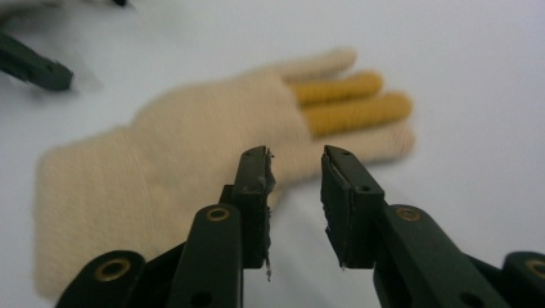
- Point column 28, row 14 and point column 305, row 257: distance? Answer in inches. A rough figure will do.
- I'd say 11 inches.
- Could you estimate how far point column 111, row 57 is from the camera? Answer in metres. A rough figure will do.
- 0.20 metres from the camera.
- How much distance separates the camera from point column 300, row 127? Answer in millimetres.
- About 161 millimetres from the camera.
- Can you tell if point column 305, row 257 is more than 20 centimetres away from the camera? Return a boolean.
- false
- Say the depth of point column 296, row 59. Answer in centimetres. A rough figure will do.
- Its depth is about 20 centimetres.
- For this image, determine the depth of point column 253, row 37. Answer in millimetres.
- 210 millimetres or so.
